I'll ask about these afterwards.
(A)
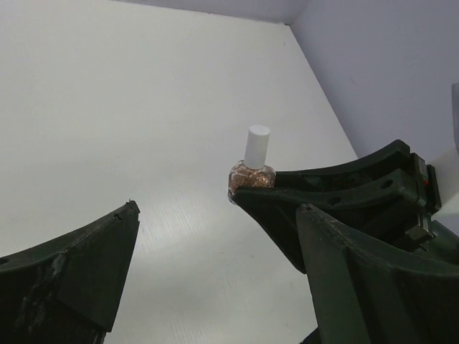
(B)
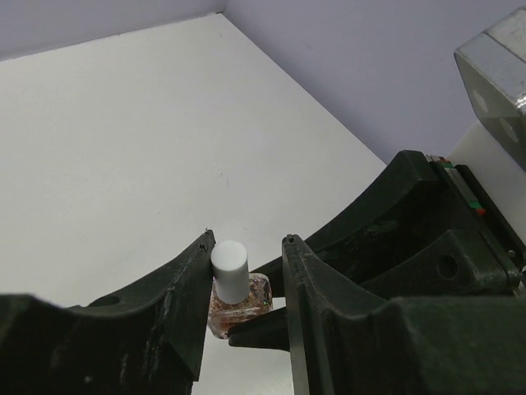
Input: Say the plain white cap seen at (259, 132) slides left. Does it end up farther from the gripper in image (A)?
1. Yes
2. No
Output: 2. No
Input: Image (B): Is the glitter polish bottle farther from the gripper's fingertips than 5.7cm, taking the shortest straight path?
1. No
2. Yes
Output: 1. No
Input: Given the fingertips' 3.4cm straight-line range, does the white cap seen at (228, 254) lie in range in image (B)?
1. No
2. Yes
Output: 2. Yes
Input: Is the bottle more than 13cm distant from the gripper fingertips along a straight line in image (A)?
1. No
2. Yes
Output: 1. No
